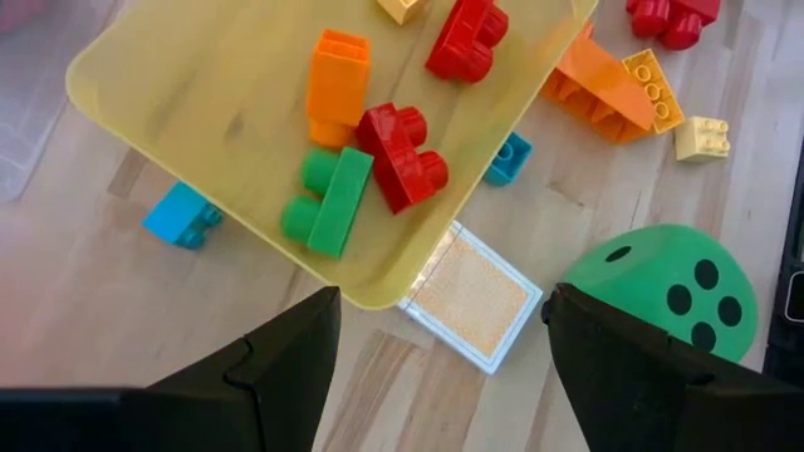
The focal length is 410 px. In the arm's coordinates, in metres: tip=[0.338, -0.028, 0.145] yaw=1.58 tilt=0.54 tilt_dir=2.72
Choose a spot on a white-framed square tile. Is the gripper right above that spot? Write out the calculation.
White-framed square tile: at (471, 295)
Going straight down, the gripper lands at: (364, 293)
Error right in the picture ≈ 0.068 m
Error up in the picture ≈ -0.002 m
Picture right, in the arm's axes = (cos(yaw), sin(yaw)) = (cos(1.58), sin(1.58)) = (-0.009, 1.000)
Picture up, in the arm's axes = (-sin(yaw), cos(yaw)) = (-1.000, -0.009)
Move = error right * picture right + error up * picture up = 0.068 * (-0.009, 1.000) + (-0.002) * (-1.000, -0.009) = (0.001, 0.068) m
Goal = tip + move = (0.338, -0.028) + (0.001, 0.068) = (0.339, 0.040) m
Length of the move = sqrt(0.001^2 + 0.068^2) = 0.068 m
Lined up (within 0.02 m)? 0.068 >= 0.02, so no
